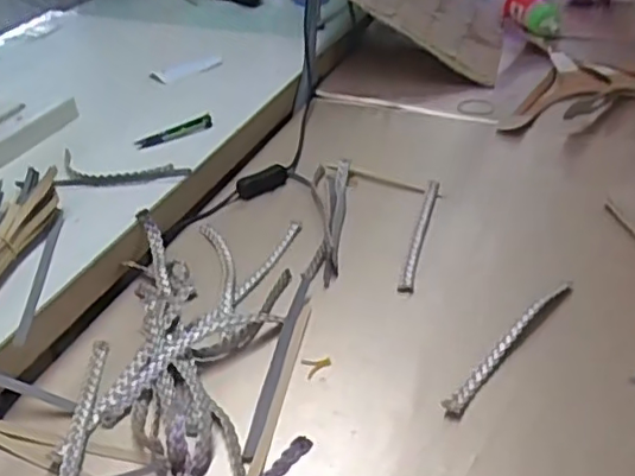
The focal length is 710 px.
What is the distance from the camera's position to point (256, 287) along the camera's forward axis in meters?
0.635

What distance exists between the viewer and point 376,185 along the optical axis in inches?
30.96

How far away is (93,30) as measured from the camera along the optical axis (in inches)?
43.18

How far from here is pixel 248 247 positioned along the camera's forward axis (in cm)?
71.7

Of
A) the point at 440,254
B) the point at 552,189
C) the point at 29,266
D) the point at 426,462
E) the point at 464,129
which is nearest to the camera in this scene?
the point at 426,462

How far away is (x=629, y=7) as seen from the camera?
1252 mm

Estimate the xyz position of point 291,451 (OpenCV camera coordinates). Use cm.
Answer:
(-1.7, 13.8, 45.4)

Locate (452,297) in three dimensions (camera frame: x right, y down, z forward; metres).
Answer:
(0.119, 0.053, 0.645)

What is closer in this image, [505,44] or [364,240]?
[364,240]

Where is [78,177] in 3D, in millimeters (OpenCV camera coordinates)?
(-254, -65, 731)

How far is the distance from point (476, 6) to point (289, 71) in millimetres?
414

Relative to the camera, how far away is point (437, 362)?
1.905 feet

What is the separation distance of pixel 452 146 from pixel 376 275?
315mm

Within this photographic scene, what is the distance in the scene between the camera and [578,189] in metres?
0.767

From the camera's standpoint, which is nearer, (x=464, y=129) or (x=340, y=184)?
(x=340, y=184)

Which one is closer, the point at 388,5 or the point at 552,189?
the point at 552,189

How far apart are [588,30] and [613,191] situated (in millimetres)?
473

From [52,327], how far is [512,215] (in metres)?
0.461

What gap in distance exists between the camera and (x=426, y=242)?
2.292ft

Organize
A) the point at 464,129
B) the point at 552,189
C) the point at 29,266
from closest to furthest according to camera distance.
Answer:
the point at 29,266, the point at 552,189, the point at 464,129

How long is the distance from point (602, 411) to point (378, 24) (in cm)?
65.2

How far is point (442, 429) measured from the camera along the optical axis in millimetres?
514

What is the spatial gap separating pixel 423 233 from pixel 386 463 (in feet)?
0.933
